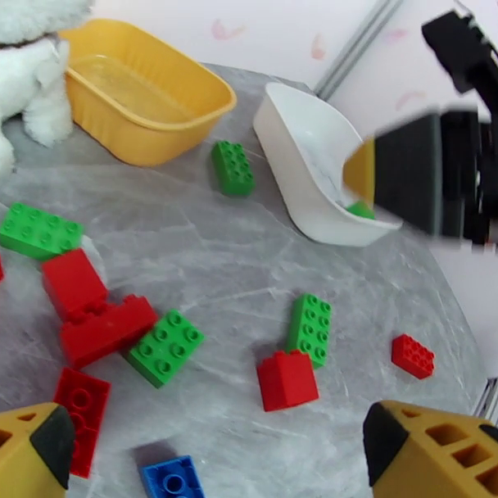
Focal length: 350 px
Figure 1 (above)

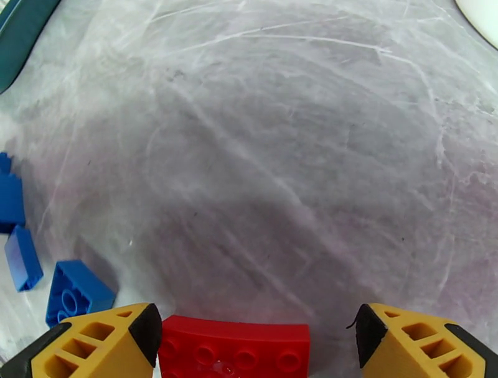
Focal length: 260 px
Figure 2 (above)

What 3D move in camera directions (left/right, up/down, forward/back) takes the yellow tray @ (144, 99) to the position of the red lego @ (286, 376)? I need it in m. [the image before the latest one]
right: 0.142 m, down: 0.282 m and back: 0.151 m
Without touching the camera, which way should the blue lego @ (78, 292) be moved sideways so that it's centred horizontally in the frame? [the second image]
right
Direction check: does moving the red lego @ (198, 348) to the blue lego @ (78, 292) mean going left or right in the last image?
left
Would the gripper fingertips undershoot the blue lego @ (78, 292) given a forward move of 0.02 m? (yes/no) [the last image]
no
